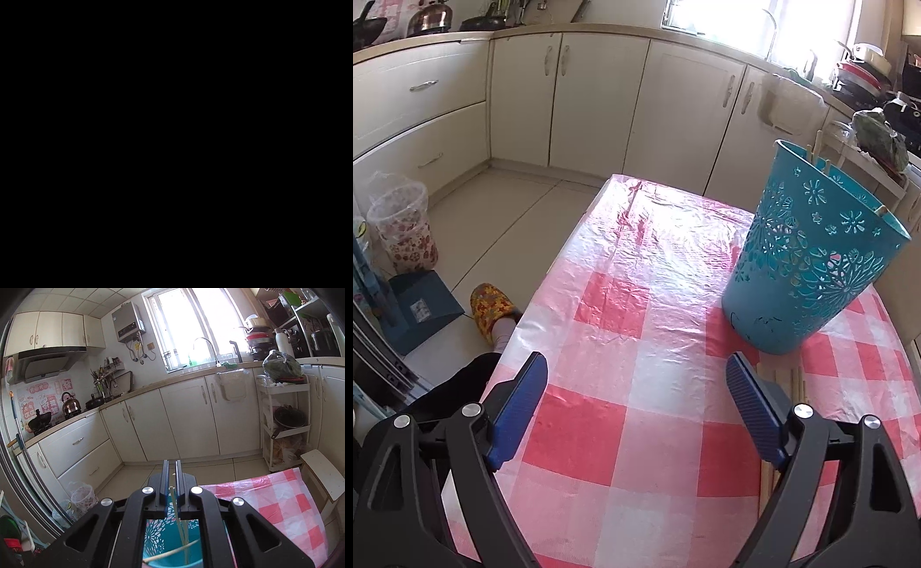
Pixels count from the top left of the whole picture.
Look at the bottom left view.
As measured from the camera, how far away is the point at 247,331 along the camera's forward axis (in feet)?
3.06

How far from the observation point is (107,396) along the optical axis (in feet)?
5.38

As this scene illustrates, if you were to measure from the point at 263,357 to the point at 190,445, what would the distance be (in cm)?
113.1

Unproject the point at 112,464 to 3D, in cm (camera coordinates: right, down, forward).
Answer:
(-67.8, 37.2, 136.0)

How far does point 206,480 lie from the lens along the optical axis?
97.6cm

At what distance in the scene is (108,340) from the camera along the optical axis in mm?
1447

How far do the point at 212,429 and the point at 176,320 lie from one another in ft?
4.61

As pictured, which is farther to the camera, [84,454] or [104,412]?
[104,412]

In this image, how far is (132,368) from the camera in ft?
5.08

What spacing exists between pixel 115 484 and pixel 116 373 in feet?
4.73

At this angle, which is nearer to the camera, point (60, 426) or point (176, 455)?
point (60, 426)

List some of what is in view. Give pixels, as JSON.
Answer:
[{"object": "thin pale chopstick", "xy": [178, 524]}]

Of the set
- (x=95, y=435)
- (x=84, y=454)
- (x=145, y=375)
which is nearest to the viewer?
(x=84, y=454)

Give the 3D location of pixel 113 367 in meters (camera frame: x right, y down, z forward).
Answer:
(-0.781, -0.854, 1.484)

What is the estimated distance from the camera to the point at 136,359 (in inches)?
58.25

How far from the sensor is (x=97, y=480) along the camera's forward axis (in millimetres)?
1125

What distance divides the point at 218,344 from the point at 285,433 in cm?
121.1

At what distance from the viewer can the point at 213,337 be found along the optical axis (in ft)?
3.96
